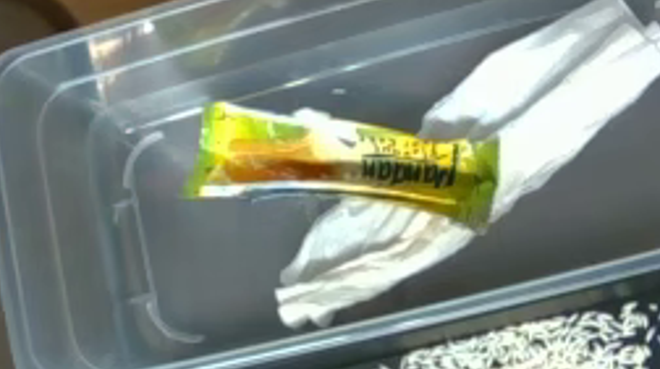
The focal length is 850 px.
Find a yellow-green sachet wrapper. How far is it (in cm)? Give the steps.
Pixel: (273, 155)
Edge pixels: (201, 149), (495, 181)
Size in the image = √((495 − 201)² + (181 − 149)²) = 296 px
Actual size ≈ 12.8 cm
Distance from the camera = focal length × actual size ÷ size in the image = 850 × 12.8 ÷ 296 = 36.8 cm
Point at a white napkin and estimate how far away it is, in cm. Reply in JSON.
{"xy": [546, 90], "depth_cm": 36.5}
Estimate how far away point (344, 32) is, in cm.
36.5
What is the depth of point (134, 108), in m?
0.38
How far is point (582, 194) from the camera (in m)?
0.37
